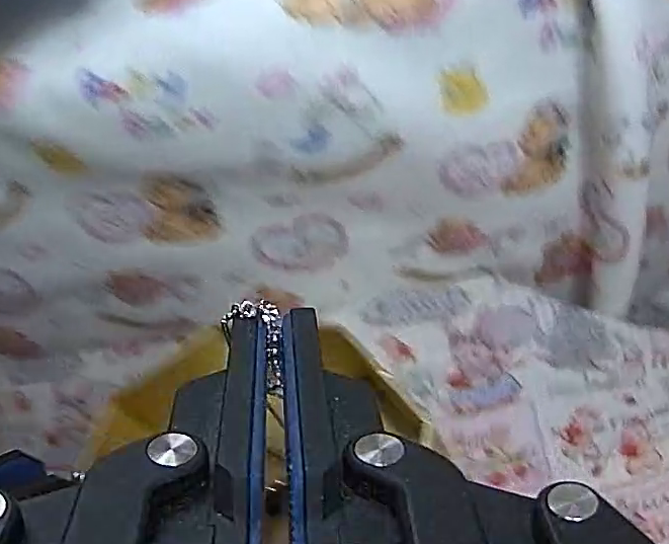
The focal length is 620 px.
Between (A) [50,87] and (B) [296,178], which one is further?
(B) [296,178]

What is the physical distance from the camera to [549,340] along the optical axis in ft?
0.780

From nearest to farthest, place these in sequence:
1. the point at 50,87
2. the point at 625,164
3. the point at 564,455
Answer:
the point at 50,87 < the point at 625,164 < the point at 564,455

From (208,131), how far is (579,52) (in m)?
0.120

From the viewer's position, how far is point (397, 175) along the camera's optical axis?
20.5 centimetres

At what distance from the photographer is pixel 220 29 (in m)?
0.160

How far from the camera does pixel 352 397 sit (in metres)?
0.102

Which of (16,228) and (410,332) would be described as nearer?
(16,228)

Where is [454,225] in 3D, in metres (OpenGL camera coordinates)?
(0.046, 0.017, -0.234)

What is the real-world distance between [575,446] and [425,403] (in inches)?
2.34

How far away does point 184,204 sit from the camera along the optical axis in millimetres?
214

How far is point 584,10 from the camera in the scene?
6.46 inches

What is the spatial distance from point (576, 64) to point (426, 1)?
0.060 metres

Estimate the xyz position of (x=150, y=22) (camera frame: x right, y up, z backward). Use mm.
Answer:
(-53, 71, -163)

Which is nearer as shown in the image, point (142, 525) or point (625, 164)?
point (142, 525)

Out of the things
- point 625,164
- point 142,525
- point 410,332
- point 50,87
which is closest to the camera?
point 142,525

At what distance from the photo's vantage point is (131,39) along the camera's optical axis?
163 mm

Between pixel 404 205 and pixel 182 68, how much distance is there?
0.311 ft

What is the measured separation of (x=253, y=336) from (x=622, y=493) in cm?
16.0

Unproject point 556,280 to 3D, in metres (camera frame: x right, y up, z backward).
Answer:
(0.100, -0.006, -0.268)

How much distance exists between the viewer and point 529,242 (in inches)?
9.74

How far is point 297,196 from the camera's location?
21.3cm

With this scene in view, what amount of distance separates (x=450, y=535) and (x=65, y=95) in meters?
0.159
